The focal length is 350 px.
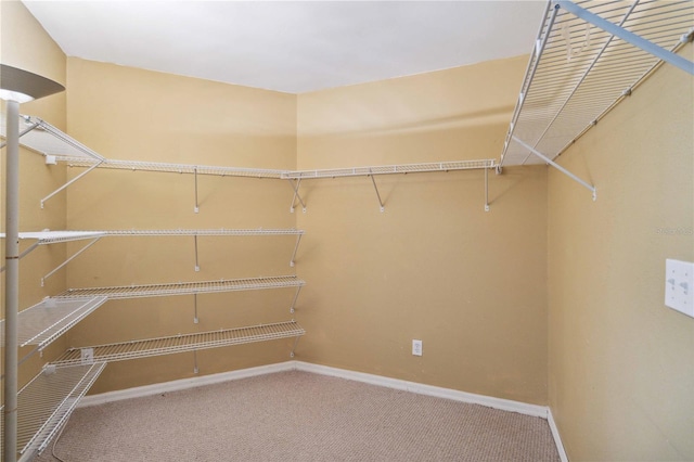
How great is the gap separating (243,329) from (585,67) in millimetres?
2430

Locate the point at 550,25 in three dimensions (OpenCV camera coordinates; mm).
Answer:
(384, -388, 670)

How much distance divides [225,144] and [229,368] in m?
1.61

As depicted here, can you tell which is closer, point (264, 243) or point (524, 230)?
point (524, 230)

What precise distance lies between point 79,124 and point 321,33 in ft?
5.25

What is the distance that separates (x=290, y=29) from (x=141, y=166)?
1287 mm

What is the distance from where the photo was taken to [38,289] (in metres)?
1.87

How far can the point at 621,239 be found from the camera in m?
1.05

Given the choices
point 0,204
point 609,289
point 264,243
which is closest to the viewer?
point 609,289

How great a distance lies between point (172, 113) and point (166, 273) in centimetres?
109

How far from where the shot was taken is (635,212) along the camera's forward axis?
0.96 metres

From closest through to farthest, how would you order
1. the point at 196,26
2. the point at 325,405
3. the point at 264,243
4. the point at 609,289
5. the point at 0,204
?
the point at 609,289 < the point at 0,204 < the point at 196,26 < the point at 325,405 < the point at 264,243

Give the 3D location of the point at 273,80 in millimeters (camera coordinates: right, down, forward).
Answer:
(-514, -1056, 2494)

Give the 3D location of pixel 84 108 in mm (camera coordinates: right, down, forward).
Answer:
(-1634, -758, 2205)

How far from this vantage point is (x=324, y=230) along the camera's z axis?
104 inches

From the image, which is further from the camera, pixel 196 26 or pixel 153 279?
pixel 153 279

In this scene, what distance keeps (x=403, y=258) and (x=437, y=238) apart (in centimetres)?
27

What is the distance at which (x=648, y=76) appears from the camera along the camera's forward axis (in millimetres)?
885

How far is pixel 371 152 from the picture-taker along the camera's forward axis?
8.20ft

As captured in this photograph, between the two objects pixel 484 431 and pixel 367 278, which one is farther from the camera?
pixel 367 278

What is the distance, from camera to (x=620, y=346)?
104 centimetres

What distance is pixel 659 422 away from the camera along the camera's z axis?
817 millimetres

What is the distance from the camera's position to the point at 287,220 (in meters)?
2.70
